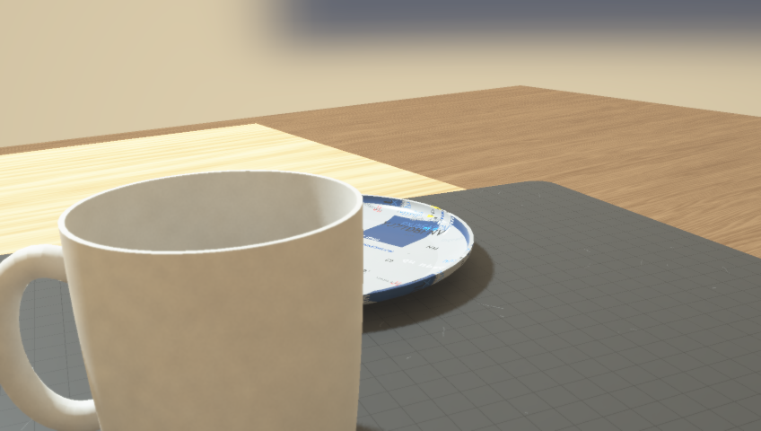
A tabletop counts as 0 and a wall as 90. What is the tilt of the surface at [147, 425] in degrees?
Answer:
86
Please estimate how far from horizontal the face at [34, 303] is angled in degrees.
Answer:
0
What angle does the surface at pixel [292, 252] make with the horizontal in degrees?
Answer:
89
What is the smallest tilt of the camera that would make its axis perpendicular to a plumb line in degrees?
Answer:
17
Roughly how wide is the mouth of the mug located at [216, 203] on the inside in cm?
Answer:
8.4
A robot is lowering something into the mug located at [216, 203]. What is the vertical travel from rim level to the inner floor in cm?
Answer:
8.3
